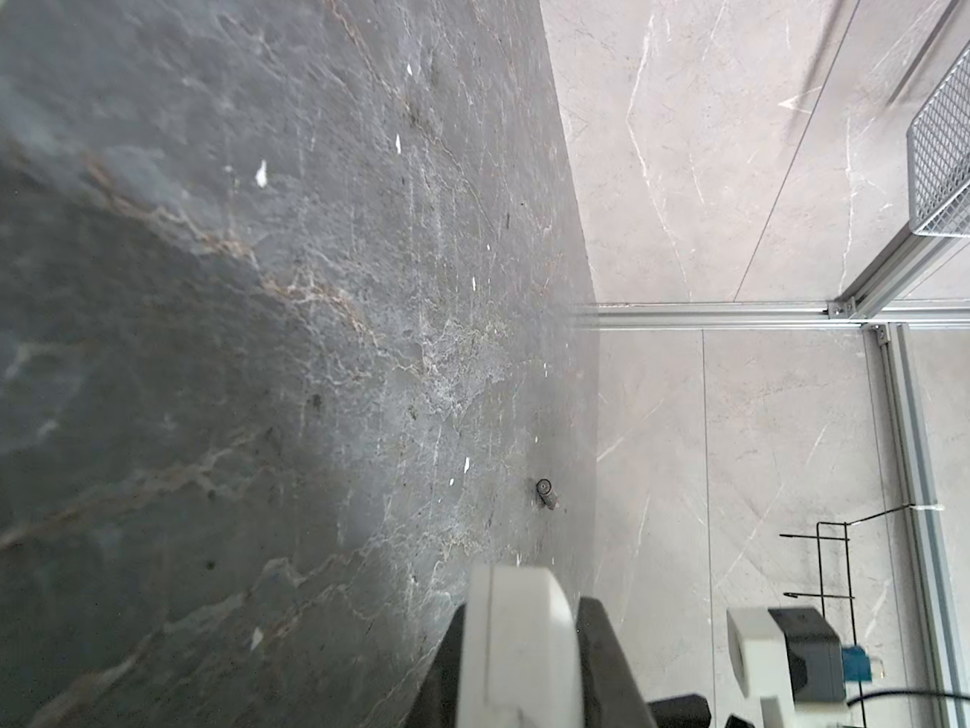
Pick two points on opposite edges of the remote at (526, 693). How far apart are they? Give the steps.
Real span ≈ 1.7 cm
Endpoints: (456, 693), (581, 693)
Apparent span = 581 − 456 = 125 px
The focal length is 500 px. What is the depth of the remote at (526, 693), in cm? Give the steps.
Depth = focal length × real span / apparent span = 500 × 1.7 / 125 = 6.8 cm
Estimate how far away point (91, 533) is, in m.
0.06
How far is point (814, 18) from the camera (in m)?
0.37
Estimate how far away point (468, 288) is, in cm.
20.1
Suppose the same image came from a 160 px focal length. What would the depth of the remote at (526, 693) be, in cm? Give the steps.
Depth = focal length × real span / apparent span = 160 × 1.7 / 125 = 2.2 cm
